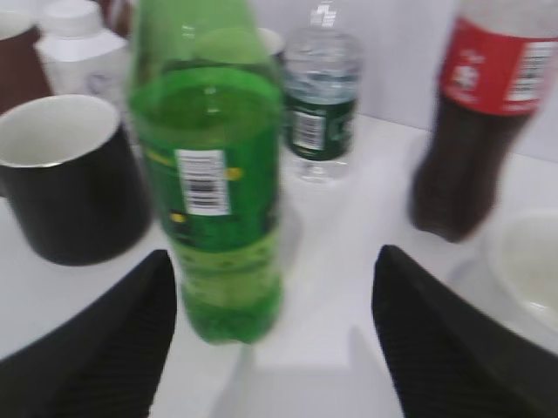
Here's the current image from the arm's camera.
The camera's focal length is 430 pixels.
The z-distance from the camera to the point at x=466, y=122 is 9.7 inches.
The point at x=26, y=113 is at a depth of 10.9 inches.
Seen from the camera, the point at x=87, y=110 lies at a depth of 11.3 inches.
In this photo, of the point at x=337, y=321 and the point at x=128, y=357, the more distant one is the point at x=337, y=321.
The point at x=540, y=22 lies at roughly 8.2 inches from the camera.
